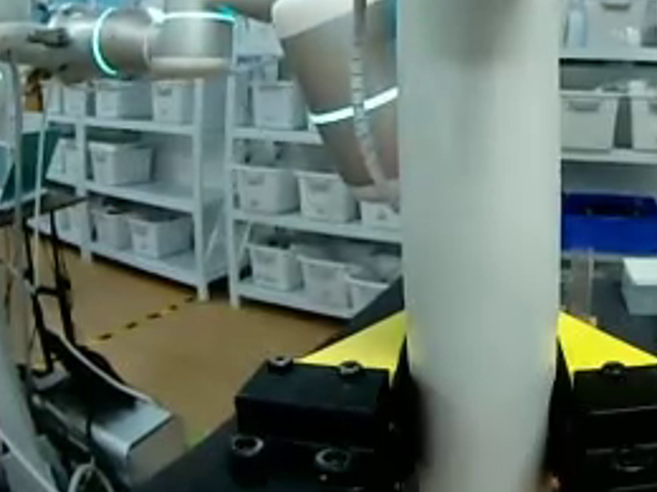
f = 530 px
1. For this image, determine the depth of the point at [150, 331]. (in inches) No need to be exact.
101 in.
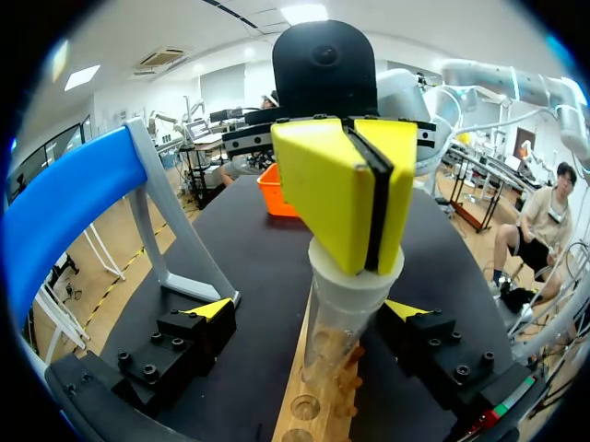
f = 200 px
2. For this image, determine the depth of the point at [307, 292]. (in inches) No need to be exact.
11 in.
